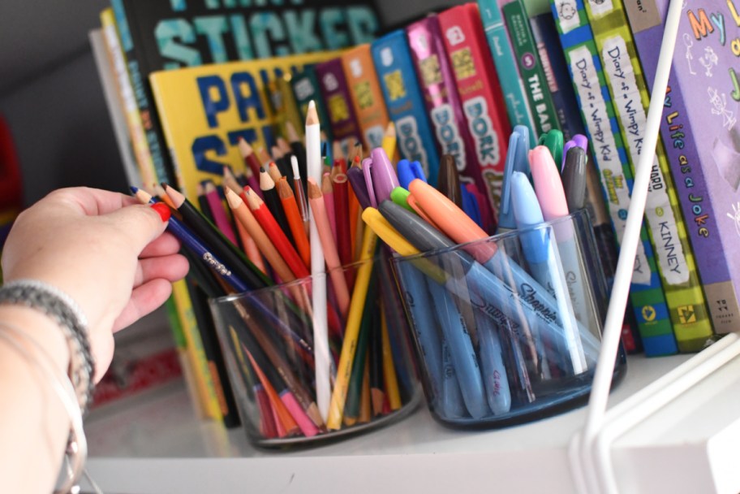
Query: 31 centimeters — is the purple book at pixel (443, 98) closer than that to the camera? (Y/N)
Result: N.
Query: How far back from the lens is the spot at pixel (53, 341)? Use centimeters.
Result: Approx. 57.7 centimeters.
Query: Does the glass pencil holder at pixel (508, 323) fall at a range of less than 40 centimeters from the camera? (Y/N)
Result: N.
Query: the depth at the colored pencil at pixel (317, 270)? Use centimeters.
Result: Approx. 71.4 centimeters.
